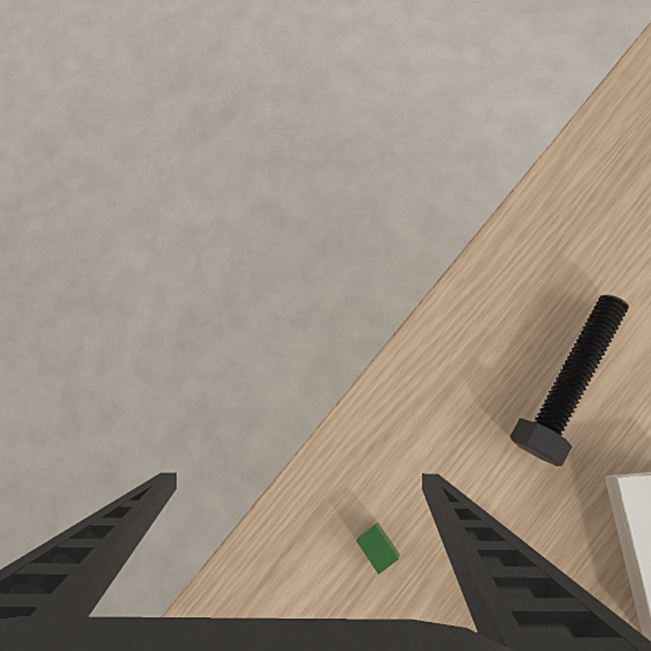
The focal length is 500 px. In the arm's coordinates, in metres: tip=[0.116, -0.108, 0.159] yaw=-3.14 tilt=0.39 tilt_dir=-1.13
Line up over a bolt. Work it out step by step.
Bolt: at (571, 384)
Spot straight below the gripper: (373, 465)
Error right in the image ≈ 0.133 m
Error up in the image ≈ 0.053 m
Image right, in the arm's axes = (cos(yaw), sin(yaw)) = (cos(-3.14), sin(-3.14)) = (-1.000, -0.002)
Image up, in the arm's axes = (-sin(yaw), cos(yaw)) = (0.002, -1.000)
Move = error right × image right + error up × image up = 0.133 × (-1.000, -0.002) + 0.053 × (0.002, -1.000) = (-0.133, -0.053) m
Target = tip + move = (0.116, -0.108) + (-0.133, -0.053) = (-0.017, -0.161) m
Distance to move = √((-0.133)² + (-0.053)²) = 0.143 m
Lined up already (within 0.02 m)? 0.143 ≥ 0.02, so no
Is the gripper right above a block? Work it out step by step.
Block: at (378, 548)
Spot straight below the gripper: (373, 465)
Error right in the image ≈ 0.004 m
Error up in the image ≈ -0.052 m
Image right, in the arm's axes = (cos(yaw), sin(yaw)) = (cos(-3.14), sin(-3.14)) = (-1.000, -0.002)
Image up, in the arm's axes = (-sin(yaw), cos(yaw)) = (0.002, -1.000)
Move = error right × image right + error up × image up = 0.004 × (-1.000, -0.002) + (-0.052) × (0.002, -1.000) = (-0.004, 0.052) m
Target = tip + move = (0.116, -0.108) + (-0.004, 0.052) = (0.112, -0.056) m
Distance to move = √((-0.004)² + 0.052²) = 0.052 m
Lined up (within 0.02 m)? 0.052 ≥ 0.02, so no
